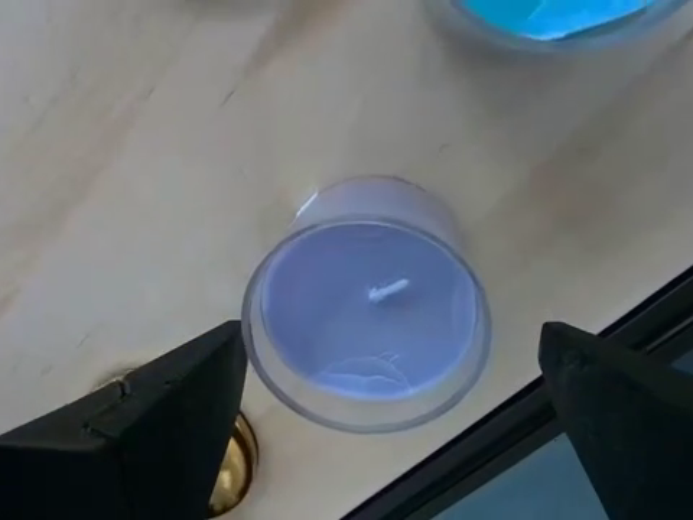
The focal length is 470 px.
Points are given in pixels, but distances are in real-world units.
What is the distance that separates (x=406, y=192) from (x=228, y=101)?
53mm

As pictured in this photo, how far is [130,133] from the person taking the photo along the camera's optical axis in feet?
0.428

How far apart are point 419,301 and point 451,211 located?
0.028 metres

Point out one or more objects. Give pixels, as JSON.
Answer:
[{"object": "lilac glass candle", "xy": [368, 302]}]

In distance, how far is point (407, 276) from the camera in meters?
0.114

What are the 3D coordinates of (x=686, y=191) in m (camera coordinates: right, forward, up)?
(0.088, 0.120, 0.018)

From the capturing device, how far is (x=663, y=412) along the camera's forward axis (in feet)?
0.223

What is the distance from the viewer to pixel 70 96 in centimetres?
12.8

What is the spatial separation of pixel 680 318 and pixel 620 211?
39 mm

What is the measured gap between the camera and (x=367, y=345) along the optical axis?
124 mm

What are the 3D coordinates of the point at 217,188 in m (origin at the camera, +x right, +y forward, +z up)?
(-0.037, 0.134, 0.020)

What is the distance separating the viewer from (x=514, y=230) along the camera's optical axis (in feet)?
0.422

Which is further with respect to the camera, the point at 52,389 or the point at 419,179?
the point at 52,389

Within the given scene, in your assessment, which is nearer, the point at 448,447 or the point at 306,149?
the point at 306,149

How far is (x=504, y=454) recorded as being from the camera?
0.512ft

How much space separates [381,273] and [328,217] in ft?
0.077

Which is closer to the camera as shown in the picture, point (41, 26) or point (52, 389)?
point (41, 26)

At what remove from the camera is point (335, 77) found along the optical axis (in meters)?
0.119
